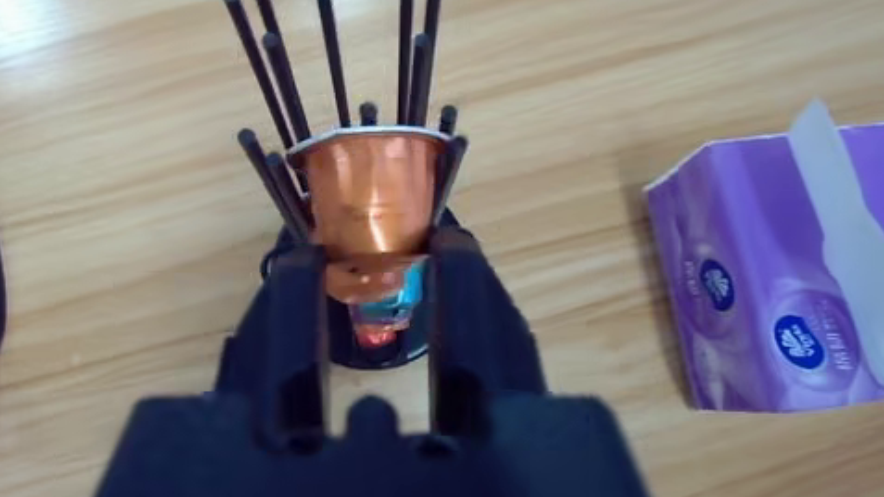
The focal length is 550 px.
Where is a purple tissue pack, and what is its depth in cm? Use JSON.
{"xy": [797, 273], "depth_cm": 23.3}
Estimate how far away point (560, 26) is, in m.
0.34
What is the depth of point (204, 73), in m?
0.34
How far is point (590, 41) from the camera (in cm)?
33.7
